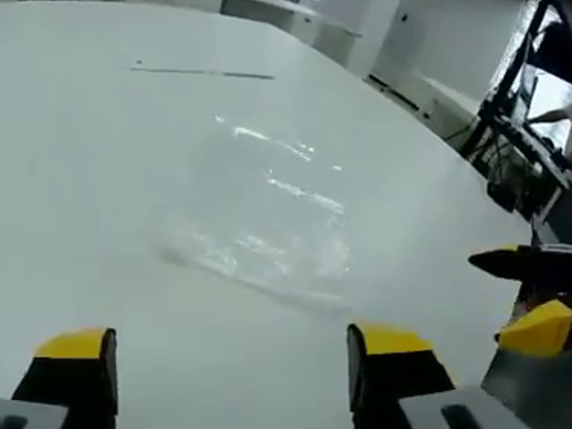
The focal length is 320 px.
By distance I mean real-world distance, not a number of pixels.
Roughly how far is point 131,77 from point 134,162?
0.221 metres

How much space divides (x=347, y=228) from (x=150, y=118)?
0.258 m

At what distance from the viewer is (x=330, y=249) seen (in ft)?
0.988

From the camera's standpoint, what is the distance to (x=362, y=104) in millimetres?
732

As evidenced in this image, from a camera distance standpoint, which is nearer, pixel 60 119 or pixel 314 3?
pixel 60 119

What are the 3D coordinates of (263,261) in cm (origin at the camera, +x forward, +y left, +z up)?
(25.8, 1.8, -3.8)

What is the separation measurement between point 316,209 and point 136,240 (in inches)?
7.35

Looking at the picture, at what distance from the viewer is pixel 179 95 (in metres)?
0.420

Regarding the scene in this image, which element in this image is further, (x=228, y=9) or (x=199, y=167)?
(x=228, y=9)

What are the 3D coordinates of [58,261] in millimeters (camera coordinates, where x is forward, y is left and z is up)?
(177, 149, -35)

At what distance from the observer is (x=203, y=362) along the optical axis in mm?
177

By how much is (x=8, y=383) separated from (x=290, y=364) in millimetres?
173

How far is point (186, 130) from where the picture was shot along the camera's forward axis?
357 millimetres

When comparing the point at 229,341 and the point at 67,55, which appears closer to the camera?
the point at 229,341

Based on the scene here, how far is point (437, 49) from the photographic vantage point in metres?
3.582

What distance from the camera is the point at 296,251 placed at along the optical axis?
28.2cm

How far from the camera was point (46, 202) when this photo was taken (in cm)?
20.3

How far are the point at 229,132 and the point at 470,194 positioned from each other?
509 mm

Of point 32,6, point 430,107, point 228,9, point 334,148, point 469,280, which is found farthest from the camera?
point 228,9

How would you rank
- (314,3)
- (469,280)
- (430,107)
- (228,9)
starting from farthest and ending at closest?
(314,3), (228,9), (430,107), (469,280)

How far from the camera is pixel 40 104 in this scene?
283 millimetres

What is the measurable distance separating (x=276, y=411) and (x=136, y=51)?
1.956ft

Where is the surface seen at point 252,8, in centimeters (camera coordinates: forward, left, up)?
(246.5, 23.7, 182.6)
